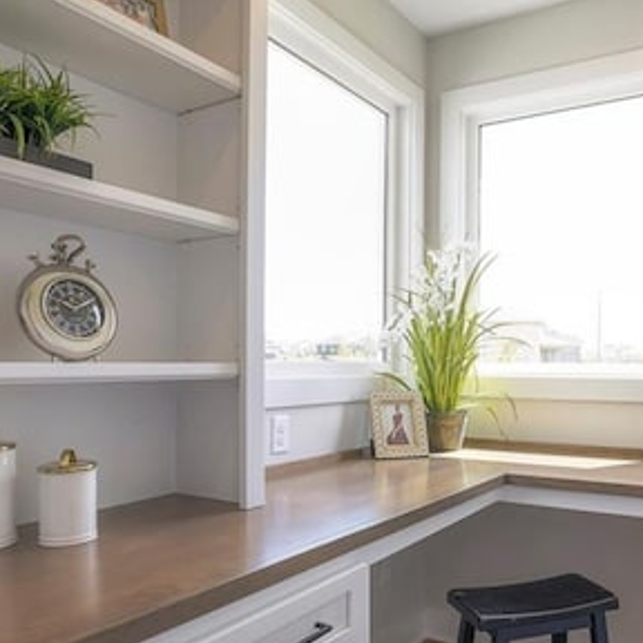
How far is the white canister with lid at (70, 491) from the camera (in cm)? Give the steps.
Endpoints: (68, 448), (67, 546)
Actual size ≈ 17.5 cm
Size in the image = √((68 − 67)² + (546 − 448)²) = 98 px
Focal length ≈ 710 px
Depth = focal length × actual size / size in the image = 710 × 17.5 / 98 = 126.8 cm
